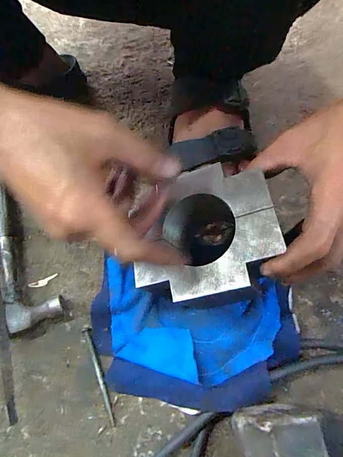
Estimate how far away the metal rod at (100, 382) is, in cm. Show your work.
Opposite edges: (85, 328), (114, 426)
Actual size ≈ 9.9 cm
Size in the image = √((114 − 85)² + (426 − 328)²) = 102 px
Focal length ≈ 300 px
Depth = focal length × actual size ÷ size in the image = 300 × 9.9 ÷ 102 = 29.1 cm
